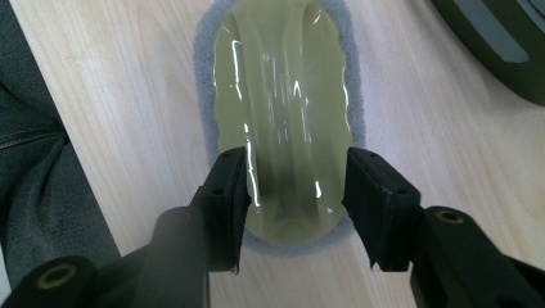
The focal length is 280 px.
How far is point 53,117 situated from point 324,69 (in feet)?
0.953

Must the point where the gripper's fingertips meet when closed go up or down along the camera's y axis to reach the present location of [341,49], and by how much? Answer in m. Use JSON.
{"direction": "up", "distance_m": 0.048}

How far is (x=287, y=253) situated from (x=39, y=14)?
0.650 ft

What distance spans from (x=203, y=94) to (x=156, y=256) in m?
0.115

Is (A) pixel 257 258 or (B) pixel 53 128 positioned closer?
(A) pixel 257 258

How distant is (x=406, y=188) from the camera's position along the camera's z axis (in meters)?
0.073

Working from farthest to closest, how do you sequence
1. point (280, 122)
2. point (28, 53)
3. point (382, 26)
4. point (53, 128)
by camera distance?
point (53, 128), point (28, 53), point (382, 26), point (280, 122)

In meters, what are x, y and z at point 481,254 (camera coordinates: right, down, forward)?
(0.042, 0.020, 0.056)

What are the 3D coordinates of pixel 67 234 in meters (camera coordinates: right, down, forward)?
(-0.175, 0.069, 0.237)

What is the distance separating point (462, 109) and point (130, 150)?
0.189 meters

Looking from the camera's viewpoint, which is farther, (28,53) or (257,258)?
(28,53)

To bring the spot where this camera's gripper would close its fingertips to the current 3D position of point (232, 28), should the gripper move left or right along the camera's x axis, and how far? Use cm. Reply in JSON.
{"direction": "left", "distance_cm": 2.5}

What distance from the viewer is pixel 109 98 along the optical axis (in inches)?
6.35

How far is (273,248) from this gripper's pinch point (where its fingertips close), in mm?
75

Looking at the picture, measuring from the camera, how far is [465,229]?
63mm

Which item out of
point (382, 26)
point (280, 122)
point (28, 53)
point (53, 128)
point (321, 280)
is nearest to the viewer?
point (280, 122)

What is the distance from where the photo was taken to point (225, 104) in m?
0.114

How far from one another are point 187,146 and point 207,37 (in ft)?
0.204

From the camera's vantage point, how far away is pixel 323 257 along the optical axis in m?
0.167

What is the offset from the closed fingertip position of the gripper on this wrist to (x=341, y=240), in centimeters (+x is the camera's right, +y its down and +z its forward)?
(3.2, 4.5, 5.2)

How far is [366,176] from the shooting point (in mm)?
82

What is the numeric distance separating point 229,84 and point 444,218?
8.6 cm

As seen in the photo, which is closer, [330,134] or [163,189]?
[330,134]

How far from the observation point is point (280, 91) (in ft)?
0.336

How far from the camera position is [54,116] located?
274 millimetres

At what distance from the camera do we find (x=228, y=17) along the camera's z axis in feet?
0.376

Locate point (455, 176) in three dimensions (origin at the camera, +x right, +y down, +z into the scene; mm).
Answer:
(103, 13, 156)
